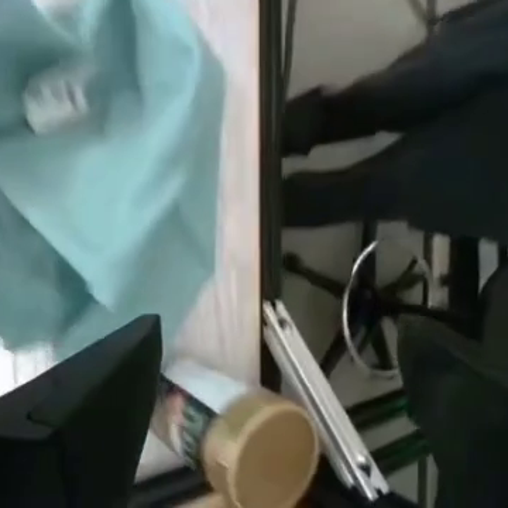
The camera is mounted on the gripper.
To stretch a string straight from the camera to one object, which needs the shorter string, the tan-topped jar at [261, 450] or the black frame rail at [270, 212]?
The tan-topped jar.
Using top-left origin pixel coordinates, which of the black frame rail at [270, 212] or the tan-topped jar at [261, 450] has the maximum vertical coordinate?
The tan-topped jar.
If this were one lens of a stereo pair, which would show the larger disparity between left and right images: the black frame rail at [270, 212] or the tan-topped jar at [261, 450]?
The tan-topped jar.
